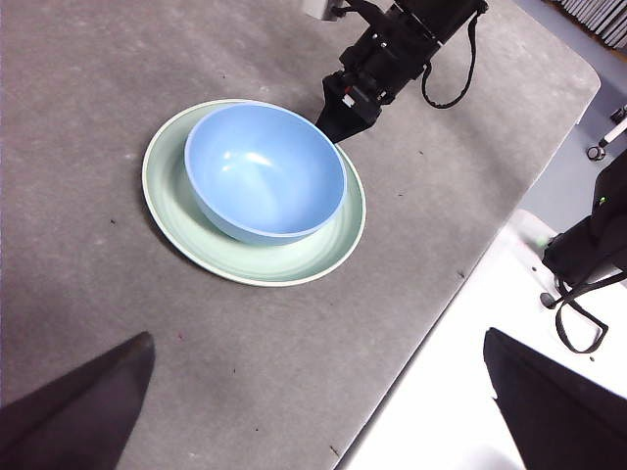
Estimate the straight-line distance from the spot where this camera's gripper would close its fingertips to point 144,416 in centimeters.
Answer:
23.1

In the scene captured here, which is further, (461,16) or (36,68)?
(36,68)

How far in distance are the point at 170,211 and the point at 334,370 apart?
18.7 cm

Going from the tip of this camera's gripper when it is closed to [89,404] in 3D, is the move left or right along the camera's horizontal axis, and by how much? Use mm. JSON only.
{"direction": "left", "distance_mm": 49}

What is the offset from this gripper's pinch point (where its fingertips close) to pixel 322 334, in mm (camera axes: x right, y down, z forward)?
(1, 54, 250)

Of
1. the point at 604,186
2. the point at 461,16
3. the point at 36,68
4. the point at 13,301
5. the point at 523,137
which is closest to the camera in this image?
the point at 13,301

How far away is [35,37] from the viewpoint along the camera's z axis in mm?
427

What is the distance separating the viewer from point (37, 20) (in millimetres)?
439

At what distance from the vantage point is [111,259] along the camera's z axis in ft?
1.129

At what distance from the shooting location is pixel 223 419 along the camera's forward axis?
1.034ft

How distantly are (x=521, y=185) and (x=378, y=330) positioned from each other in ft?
1.020

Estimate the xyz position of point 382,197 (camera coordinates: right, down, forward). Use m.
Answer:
(0.067, -0.041, 0.479)

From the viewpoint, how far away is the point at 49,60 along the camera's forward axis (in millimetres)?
419

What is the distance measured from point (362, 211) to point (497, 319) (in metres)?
0.176

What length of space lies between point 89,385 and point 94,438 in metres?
0.012

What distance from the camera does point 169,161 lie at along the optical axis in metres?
0.394

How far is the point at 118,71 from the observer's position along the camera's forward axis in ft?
1.445

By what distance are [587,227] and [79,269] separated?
482mm

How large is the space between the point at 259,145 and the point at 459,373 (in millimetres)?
280

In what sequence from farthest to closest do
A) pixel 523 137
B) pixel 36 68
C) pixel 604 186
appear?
pixel 523 137 > pixel 604 186 > pixel 36 68

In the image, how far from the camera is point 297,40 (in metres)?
0.567

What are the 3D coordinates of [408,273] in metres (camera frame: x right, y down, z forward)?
(0.086, 0.038, 0.438)

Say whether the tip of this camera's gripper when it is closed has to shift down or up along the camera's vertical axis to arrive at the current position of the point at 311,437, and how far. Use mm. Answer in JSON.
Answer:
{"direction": "down", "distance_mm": 119}

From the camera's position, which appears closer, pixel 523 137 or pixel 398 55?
pixel 398 55

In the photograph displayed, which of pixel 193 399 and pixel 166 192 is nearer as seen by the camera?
pixel 193 399

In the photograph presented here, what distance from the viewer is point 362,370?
14.52 inches

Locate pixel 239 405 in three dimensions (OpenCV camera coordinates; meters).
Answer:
(-0.059, 0.123, 0.323)
